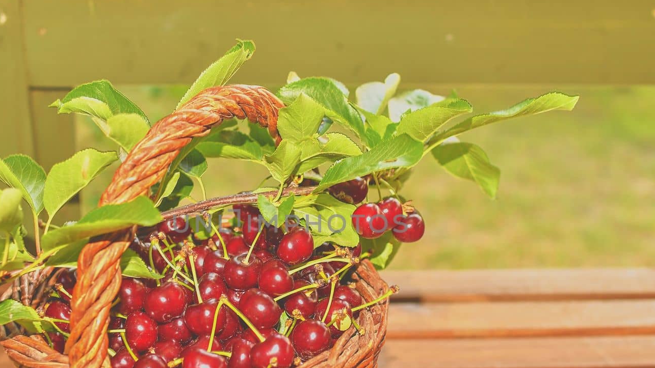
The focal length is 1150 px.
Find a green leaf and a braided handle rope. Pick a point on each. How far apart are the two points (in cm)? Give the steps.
Green leaf: at (506, 114), depth ≈ 63.2 cm
Braided handle rope: at (129, 188), depth ≈ 58.2 cm
Gap in the image plane ≈ 20.5 cm
Depth gap = 63.2 − 58.2 = 5.0 cm
Straight-line distance = √(gap in the image plane² + depth gap²) = √(20.5² + 5.0²) = 21.1 cm
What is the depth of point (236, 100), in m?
0.629
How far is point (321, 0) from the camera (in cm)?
94.8
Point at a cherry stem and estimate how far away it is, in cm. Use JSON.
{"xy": [213, 324], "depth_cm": 62.8}
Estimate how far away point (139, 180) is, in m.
0.583
